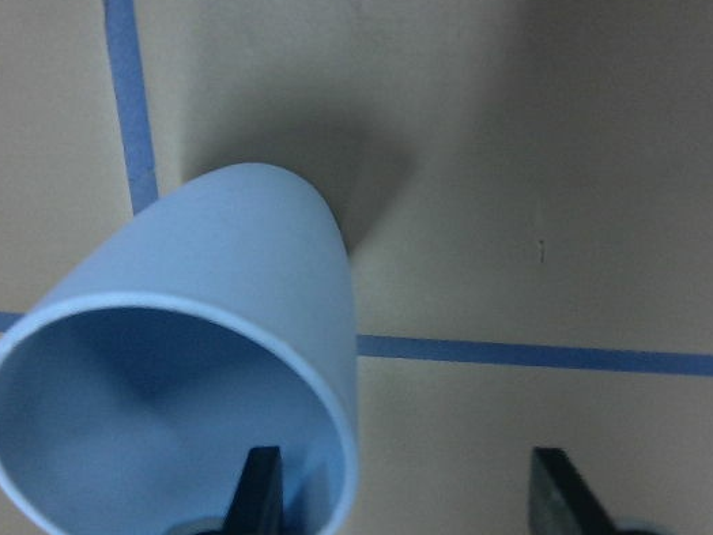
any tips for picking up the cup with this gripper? pinch it gently by the rim, with one finger inside and one outside, so the wall doesn't get squashed.
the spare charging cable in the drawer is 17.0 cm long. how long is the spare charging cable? 17.0 cm
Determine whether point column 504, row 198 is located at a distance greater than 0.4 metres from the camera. No
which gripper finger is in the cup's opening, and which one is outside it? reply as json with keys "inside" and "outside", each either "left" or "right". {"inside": "left", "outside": "right"}
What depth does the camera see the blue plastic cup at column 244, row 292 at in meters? 0.121 metres
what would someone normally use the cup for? it's normally used for holding drinks.
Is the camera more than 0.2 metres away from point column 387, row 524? Yes
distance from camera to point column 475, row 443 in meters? 0.266 metres
